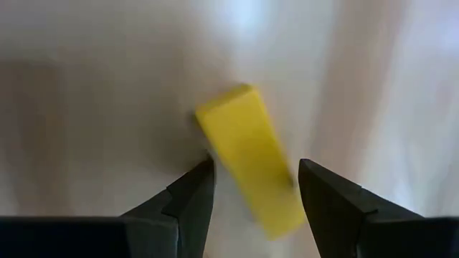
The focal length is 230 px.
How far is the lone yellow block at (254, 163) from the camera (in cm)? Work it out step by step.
Actual size ≈ 2.3 cm
Endpoints: (232, 175), (281, 149)
Size in the image = sqrt((281 - 232)^2 + (175 - 149)^2) = 55 px
Distance from the camera = focal length * actual size / size in the image = 230 * 2.3 / 55 = 9.6 cm
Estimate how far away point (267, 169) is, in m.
0.100
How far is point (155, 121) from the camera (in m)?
0.095
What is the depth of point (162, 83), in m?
0.091
